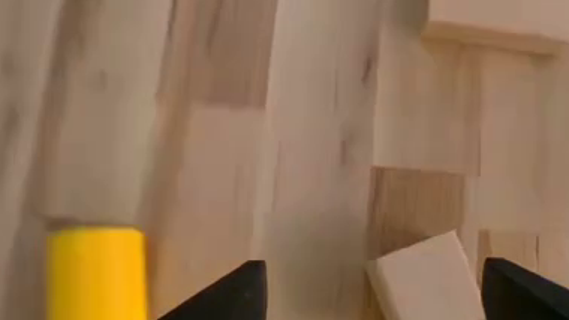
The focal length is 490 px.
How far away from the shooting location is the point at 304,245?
18.5 cm

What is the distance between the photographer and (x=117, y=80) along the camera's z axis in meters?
0.20

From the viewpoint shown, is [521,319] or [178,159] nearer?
[521,319]

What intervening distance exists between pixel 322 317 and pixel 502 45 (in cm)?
13.4

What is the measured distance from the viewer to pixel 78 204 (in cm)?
19.2

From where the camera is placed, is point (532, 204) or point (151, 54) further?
point (151, 54)

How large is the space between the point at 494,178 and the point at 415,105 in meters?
0.04

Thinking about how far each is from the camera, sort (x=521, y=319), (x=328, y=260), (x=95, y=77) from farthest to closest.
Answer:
1. (x=95, y=77)
2. (x=328, y=260)
3. (x=521, y=319)

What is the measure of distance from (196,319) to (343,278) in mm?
114

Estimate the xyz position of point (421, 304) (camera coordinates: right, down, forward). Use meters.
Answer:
(0.044, 0.047, 0.151)

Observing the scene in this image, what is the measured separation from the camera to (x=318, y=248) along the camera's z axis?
18.4 centimetres

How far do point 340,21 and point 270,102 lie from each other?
0.05m

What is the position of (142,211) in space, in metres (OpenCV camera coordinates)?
(-0.053, 0.020, 0.190)

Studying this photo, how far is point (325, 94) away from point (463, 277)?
0.297 ft

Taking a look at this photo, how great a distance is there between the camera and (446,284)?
0.498 feet

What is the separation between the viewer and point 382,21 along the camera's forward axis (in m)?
0.21

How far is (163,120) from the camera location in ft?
0.65

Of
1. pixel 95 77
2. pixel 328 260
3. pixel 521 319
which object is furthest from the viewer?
pixel 95 77

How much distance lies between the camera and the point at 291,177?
19.1 cm

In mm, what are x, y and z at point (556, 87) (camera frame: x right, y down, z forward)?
(115, -31, 197)

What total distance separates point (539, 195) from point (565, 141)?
0.03m

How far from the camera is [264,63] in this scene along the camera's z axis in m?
0.20

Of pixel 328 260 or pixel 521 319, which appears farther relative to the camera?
pixel 328 260
